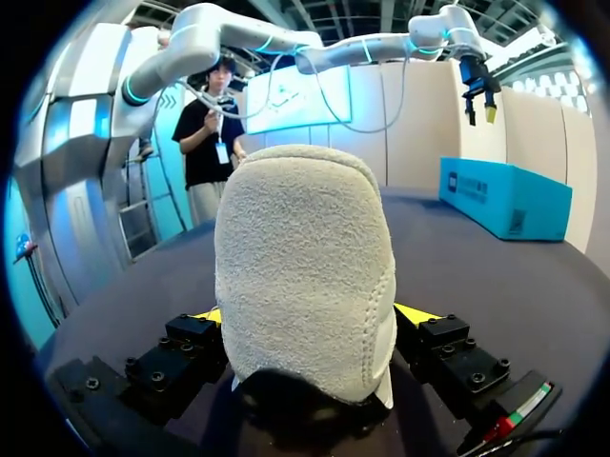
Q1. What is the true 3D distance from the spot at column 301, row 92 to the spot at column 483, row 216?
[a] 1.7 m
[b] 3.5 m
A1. [a] 1.7 m

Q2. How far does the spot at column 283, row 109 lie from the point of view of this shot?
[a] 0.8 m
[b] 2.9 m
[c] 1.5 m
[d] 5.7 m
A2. [c] 1.5 m

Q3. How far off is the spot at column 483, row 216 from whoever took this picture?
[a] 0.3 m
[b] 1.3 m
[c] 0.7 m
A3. [a] 0.3 m

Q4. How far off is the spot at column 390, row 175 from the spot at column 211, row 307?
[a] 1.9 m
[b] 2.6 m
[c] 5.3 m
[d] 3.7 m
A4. [a] 1.9 m

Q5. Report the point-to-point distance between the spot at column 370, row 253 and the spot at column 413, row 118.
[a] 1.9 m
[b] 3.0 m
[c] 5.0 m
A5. [a] 1.9 m

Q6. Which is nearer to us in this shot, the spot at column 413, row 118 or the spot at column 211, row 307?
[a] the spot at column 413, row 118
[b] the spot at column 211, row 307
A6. [b] the spot at column 211, row 307

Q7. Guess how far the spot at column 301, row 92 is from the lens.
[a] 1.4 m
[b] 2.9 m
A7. [a] 1.4 m

